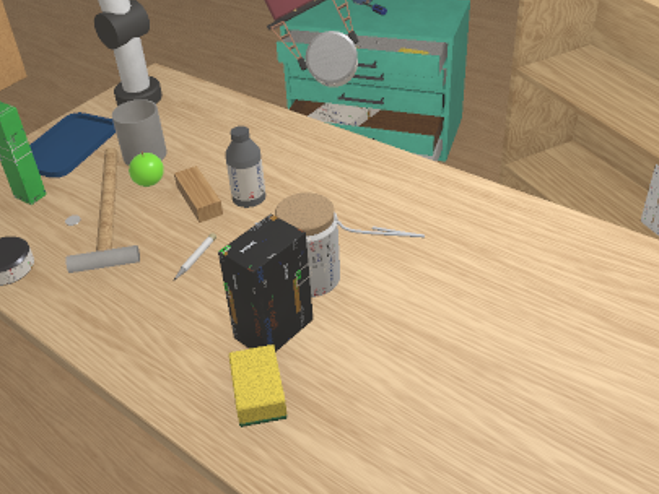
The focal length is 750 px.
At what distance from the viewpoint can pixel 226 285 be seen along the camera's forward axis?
954 mm

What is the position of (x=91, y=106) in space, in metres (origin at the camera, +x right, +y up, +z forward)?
(-0.500, 0.296, 1.523)

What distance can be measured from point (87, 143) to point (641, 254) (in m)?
0.98

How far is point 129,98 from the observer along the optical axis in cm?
147.5

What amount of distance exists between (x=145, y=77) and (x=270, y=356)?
30.67 inches

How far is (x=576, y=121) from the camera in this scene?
2079 millimetres

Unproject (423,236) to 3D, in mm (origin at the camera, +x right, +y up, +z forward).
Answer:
(143, 17, 1163)

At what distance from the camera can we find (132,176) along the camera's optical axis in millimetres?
1271

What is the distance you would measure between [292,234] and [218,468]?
0.29m

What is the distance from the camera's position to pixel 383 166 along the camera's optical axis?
131.1 centimetres

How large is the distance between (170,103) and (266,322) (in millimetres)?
728

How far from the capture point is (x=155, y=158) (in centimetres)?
127.6

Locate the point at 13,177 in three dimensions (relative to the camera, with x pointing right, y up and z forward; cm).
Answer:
(-54.7, 11.9, 124.9)

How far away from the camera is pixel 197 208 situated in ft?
3.93

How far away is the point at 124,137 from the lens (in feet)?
4.28

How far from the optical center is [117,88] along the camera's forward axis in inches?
59.20
